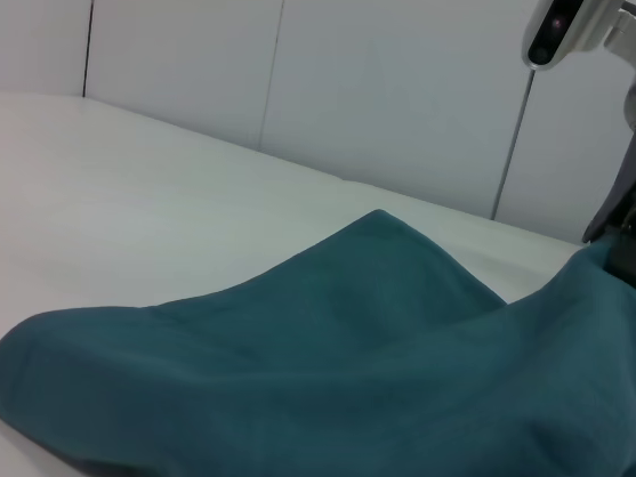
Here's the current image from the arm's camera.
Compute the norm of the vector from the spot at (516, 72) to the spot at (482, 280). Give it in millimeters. approximately 375 mm
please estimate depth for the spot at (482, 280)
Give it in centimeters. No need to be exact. approximately 60 cm
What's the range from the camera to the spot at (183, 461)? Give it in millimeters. approximately 211 mm
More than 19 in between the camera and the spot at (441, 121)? yes
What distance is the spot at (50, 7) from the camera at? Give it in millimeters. approximately 1149 mm
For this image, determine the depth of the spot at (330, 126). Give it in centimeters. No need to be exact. approximately 101 cm
